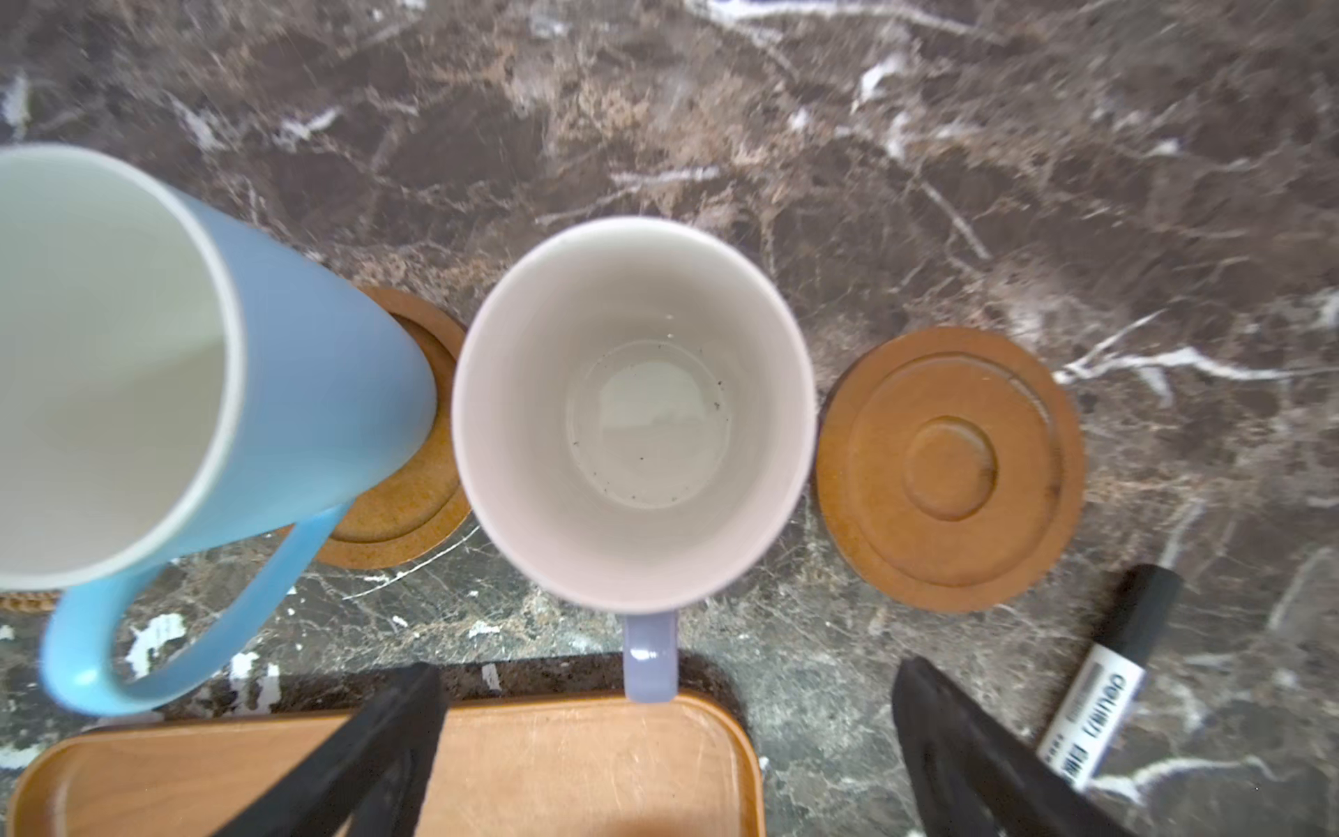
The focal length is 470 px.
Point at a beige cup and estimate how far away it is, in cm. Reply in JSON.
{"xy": [634, 408], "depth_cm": 19.8}
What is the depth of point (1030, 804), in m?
0.061
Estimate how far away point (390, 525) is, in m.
0.196
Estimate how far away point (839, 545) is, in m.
0.193
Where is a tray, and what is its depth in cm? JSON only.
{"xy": [602, 765], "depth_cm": 19.9}
